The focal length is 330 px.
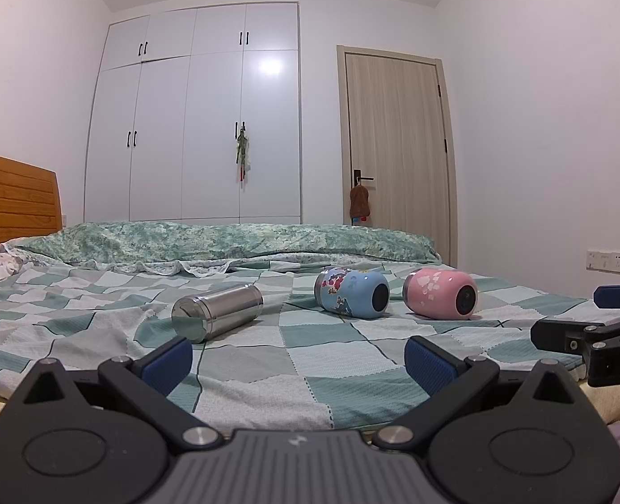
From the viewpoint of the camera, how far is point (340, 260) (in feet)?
3.699

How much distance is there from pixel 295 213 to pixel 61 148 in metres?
1.816

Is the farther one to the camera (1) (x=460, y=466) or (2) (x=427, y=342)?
(2) (x=427, y=342)

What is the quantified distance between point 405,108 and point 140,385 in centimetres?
272.4

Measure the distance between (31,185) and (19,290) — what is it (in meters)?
1.324

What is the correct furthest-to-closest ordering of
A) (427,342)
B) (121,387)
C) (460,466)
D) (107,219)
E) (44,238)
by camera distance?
1. (107,219)
2. (44,238)
3. (427,342)
4. (121,387)
5. (460,466)

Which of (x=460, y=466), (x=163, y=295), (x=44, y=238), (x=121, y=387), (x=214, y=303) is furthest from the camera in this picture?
(x=44, y=238)

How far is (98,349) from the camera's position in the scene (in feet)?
1.011

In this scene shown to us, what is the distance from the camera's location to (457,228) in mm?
2486

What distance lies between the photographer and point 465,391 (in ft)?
0.248

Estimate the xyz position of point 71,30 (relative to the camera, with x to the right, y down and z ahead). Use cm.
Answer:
(-177.9, -169.3, 160.2)

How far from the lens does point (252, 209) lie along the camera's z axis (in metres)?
2.324

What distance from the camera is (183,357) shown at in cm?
13.0

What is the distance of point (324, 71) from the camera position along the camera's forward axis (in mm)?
2329

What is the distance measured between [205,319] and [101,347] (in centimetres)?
13.6

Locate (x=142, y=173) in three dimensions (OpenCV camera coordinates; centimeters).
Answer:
(-124.9, -59.5, 223.8)

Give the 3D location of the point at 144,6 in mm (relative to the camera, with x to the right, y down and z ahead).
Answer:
(-1482, -2245, 2146)

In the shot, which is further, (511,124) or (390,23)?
(390,23)

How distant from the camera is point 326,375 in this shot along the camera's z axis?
0.298m

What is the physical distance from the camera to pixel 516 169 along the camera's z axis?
5.766 ft

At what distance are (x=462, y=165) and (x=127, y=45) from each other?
117.61 inches

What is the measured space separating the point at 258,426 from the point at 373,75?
2.702 m

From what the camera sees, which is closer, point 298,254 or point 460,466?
point 460,466
